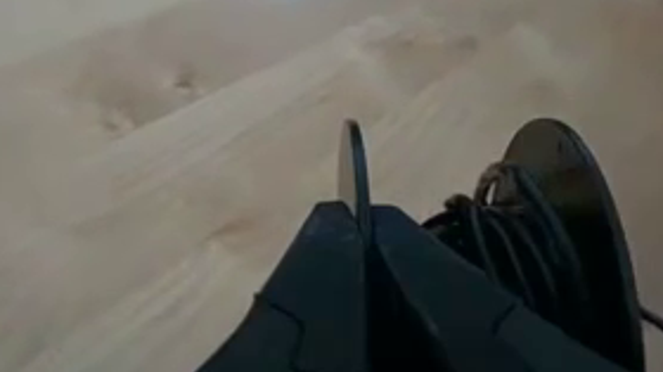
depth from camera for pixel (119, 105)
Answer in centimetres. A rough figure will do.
25 cm.
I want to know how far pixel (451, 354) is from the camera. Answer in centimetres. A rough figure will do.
7 cm or so.
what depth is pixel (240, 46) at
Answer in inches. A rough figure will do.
I'd say 12 in.
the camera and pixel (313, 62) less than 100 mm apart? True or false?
False
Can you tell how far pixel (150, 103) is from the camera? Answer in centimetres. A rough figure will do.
Somewhere near 25 cm.
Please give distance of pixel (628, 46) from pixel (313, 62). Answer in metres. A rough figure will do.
Just about 0.22 m.
